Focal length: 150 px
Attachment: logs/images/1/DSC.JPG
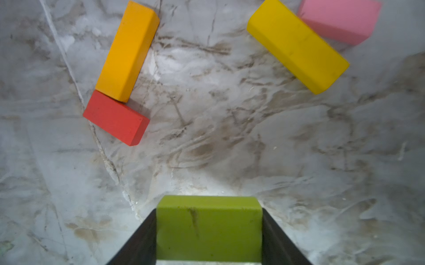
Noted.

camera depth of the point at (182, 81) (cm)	15.6
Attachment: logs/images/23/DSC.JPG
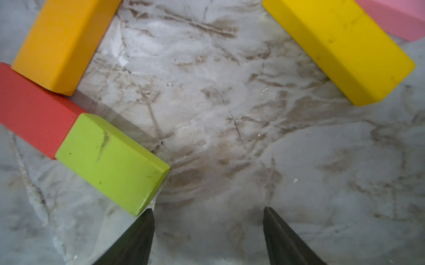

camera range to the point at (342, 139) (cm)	9.8
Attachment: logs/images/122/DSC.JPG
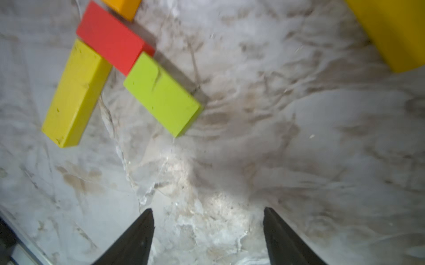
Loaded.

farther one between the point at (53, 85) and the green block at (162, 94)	point at (53, 85)
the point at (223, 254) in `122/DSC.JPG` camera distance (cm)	12.8
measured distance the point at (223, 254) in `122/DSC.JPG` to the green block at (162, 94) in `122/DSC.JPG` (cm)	13.5
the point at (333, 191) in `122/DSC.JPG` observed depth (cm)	10.8
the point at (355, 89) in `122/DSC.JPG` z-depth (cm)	10.1
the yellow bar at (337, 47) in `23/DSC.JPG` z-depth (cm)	8.5
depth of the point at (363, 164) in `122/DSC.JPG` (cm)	10.3
